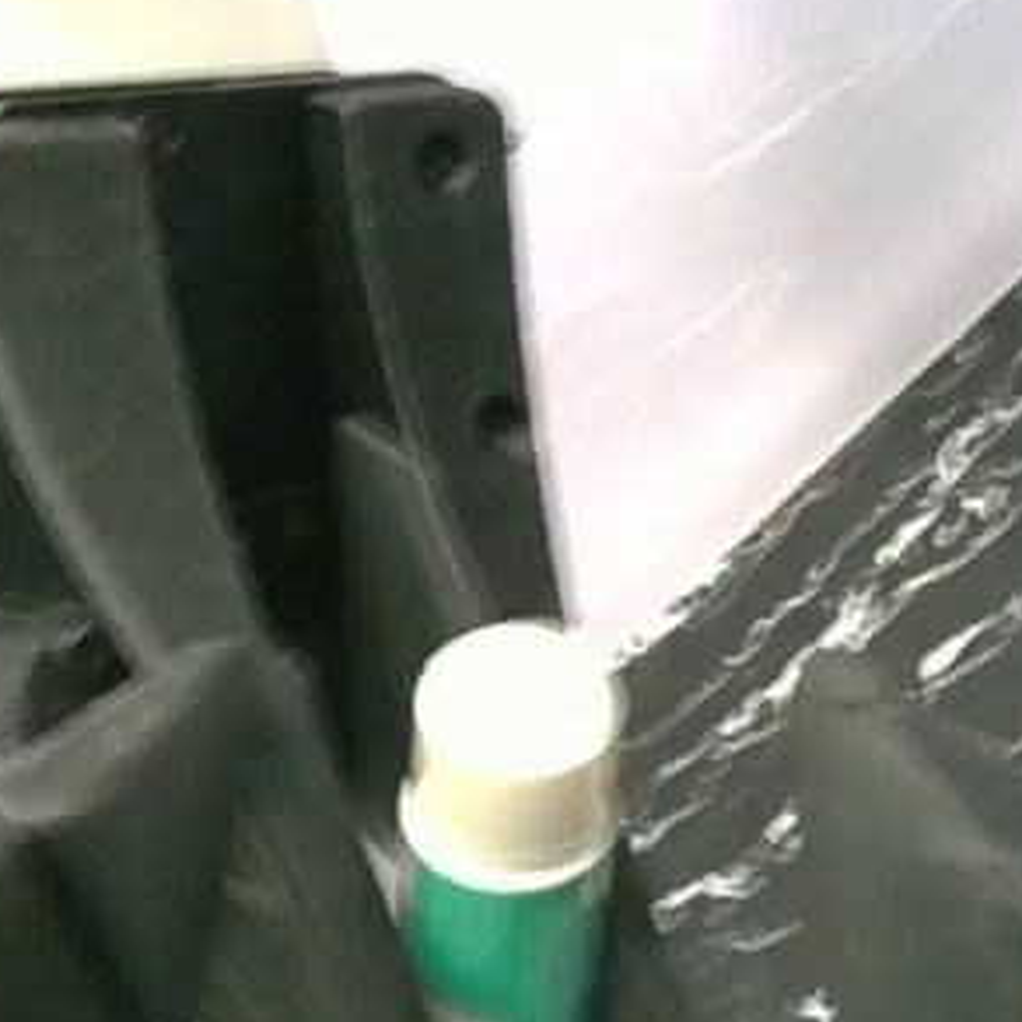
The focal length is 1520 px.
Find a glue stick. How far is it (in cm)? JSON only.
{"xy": [502, 810], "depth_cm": 12.8}
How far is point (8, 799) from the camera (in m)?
0.10
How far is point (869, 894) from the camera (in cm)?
10.9
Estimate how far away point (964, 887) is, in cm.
8.4
